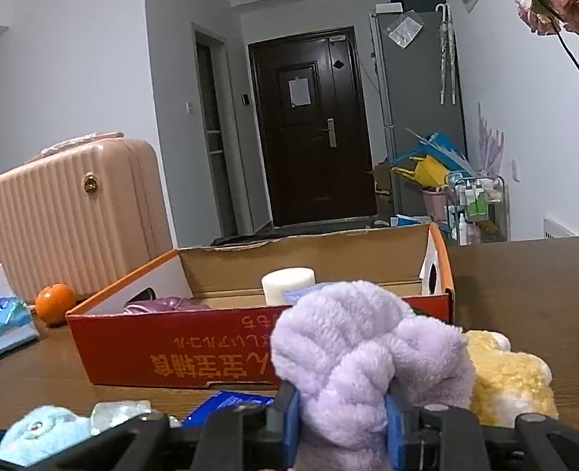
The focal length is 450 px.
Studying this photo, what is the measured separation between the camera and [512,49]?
151.9cm

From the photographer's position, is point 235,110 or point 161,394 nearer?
point 161,394

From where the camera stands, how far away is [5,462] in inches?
6.50

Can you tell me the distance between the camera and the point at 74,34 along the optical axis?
9.089ft

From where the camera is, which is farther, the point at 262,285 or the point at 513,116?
the point at 513,116

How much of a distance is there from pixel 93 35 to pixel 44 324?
2864mm

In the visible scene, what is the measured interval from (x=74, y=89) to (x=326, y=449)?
3365 millimetres

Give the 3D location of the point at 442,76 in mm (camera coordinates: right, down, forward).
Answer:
(1021, -1120, 2820)

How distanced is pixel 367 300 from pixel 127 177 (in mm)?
549

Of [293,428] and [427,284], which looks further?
[427,284]

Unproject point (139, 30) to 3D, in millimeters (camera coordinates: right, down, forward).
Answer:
(-1042, -1399, 2689)

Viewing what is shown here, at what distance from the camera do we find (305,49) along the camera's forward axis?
15.253 ft

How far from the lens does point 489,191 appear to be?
189.9cm

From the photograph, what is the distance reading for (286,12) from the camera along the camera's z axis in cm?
453.8

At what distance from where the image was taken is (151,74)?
2.766m

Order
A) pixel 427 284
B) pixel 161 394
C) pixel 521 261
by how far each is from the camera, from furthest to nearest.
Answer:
pixel 521 261
pixel 427 284
pixel 161 394

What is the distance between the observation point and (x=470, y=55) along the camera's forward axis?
228.6 cm

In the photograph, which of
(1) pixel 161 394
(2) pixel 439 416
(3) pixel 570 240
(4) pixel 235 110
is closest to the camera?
(2) pixel 439 416

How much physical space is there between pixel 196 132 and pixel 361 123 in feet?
6.609

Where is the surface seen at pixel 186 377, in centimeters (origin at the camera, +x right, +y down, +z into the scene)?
(-8.6, 11.3, 34.5)

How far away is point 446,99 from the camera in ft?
9.360

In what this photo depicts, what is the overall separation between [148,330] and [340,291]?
240 mm

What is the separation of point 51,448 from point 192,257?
0.365m
